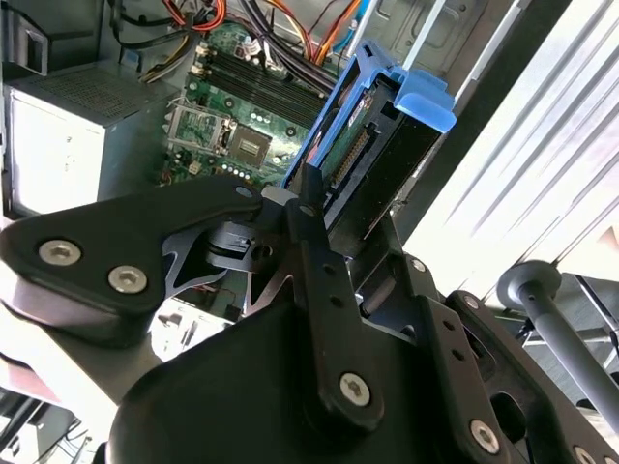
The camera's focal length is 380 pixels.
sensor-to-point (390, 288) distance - 12.0 centimeters.
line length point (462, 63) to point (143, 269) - 37.1 centimeters.
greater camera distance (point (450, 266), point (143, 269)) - Point (450, 266).
